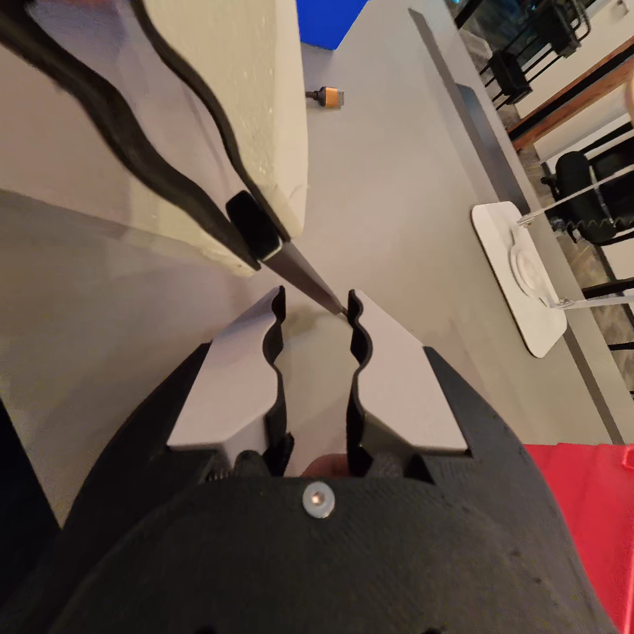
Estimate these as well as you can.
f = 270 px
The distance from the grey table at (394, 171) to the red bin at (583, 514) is 12.7 inches.
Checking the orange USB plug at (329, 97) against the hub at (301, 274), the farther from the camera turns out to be the orange USB plug.
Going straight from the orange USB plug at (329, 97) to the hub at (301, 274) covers 10.0 inches.
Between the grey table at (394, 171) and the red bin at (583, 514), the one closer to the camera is the red bin.
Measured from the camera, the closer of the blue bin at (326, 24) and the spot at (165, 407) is the spot at (165, 407).
